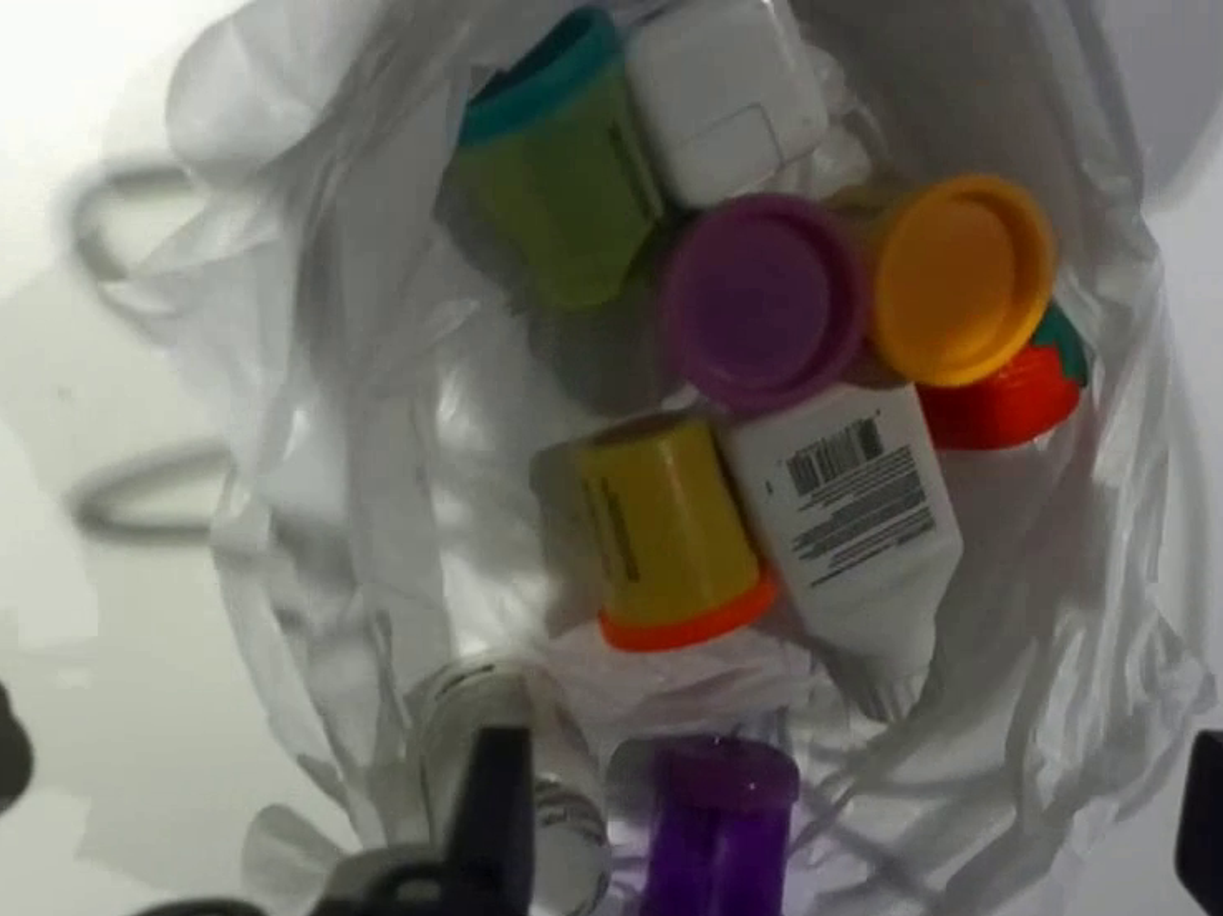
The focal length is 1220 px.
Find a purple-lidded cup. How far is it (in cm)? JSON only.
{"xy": [766, 302], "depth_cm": 29.2}
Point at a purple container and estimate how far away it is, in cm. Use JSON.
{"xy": [718, 860], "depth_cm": 36.3}
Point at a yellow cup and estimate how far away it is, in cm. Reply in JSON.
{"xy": [670, 522], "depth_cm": 32.2}
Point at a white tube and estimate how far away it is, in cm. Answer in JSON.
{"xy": [854, 515], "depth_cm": 34.0}
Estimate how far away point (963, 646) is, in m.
0.38
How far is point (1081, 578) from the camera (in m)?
0.33
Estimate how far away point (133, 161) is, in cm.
29.4
